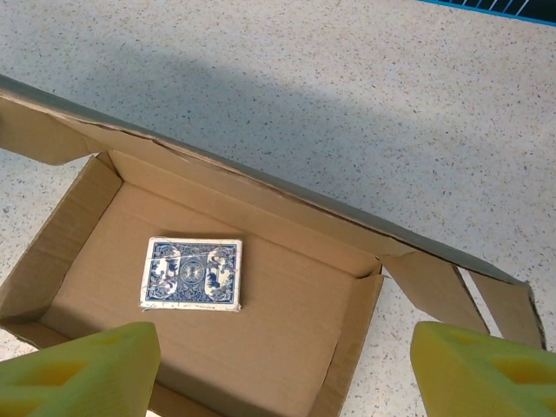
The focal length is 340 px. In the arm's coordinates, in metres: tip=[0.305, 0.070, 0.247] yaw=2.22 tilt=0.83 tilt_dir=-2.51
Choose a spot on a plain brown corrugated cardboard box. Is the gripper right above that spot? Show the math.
Plain brown corrugated cardboard box: at (281, 358)
Going straight down, the gripper lands at: (278, 343)
Error right in the picture ~ 0.001 m
Error up in the picture ~ -0.013 m
Picture right, in the arm's axes = (cos(yaw), sin(yaw)) = (cos(2.22), sin(2.22)) = (-0.605, 0.797)
Picture up, in the arm's axes = (-sin(yaw), cos(yaw)) = (-0.797, -0.605)
Move = error right * picture right + error up * picture up = 0.001 * (-0.605, 0.797) + (-0.013) * (-0.797, -0.605) = (0.010, 0.009) m
Goal = tip + move = (0.305, 0.070) + (0.010, 0.009) = (0.315, 0.079) m
Distance to move = sqrt(0.010**2 + 0.009**2) = 0.013 m
Lined up (within 0.02 m)? 0.013 < 0.02, so yes
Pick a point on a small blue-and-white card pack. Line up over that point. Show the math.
Small blue-and-white card pack: at (189, 274)
Going straight down, the gripper lands at: (278, 343)
Error right in the picture ~ -0.082 m
Error up in the picture ~ 0.060 m
Picture right, in the arm's axes = (cos(yaw), sin(yaw)) = (cos(2.22), sin(2.22)) = (-0.605, 0.797)
Picture up, in the arm's axes = (-sin(yaw), cos(yaw)) = (-0.797, -0.605)
Move = error right * picture right + error up * picture up = -0.082 * (-0.605, 0.797) + 0.060 * (-0.797, -0.605) = (0.002, -0.102) m
Goal = tip + move = (0.305, 0.070) + (0.002, -0.102) = (0.307, -0.032) m
Distance to move = sqrt(0.002**2 + (-0.102)**2) = 0.102 m
Lined up to begin with (within 0.02 m)? 0.102 >= 0.02, so no
